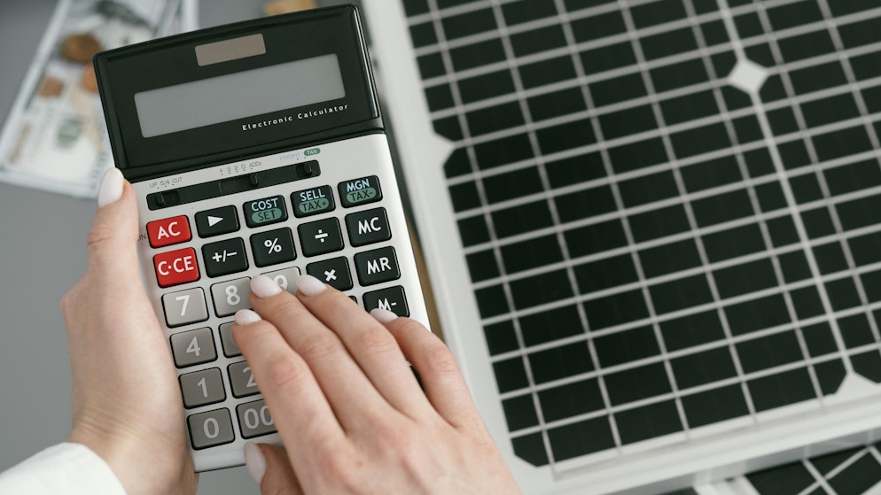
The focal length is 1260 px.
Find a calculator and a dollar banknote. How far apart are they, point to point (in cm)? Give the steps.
Calculator: pixel (254, 194), depth: about 43.7 cm
Dollar banknote: pixel (68, 78), depth: about 60.2 cm
Difference in the image plane: about 14.1 cm
Depth difference = 60.2 - 43.7 = 16.5 cm
Distance = sqrt(difference in the image plane^2 + depth difference^2) = sqrt(14.1^2 + 16.5^2) = 21.7 cm
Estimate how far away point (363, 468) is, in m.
0.374
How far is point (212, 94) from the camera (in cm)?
44.5
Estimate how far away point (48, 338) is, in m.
0.577
